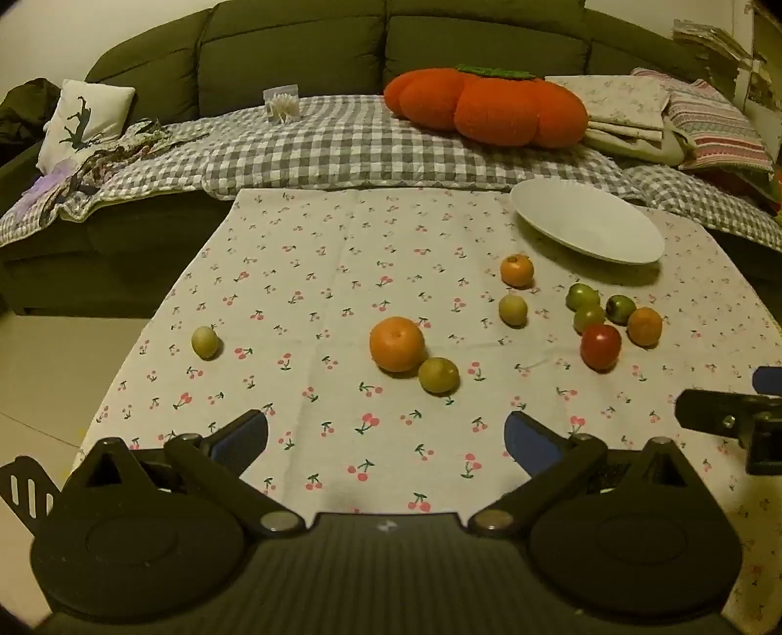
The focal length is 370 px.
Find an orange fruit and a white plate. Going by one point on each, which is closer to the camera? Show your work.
Orange fruit: pixel (397, 349), depth ≈ 26.3 cm
White plate: pixel (582, 217), depth ≈ 44.6 cm
Compare the depths: 26.3 < 44.6
Closer to the camera: orange fruit
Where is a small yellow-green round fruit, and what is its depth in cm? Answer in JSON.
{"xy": [205, 340], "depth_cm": 28.5}
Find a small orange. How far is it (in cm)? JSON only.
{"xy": [517, 269], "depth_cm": 33.8}
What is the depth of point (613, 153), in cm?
61.0
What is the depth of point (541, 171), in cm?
49.6
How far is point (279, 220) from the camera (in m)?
0.458
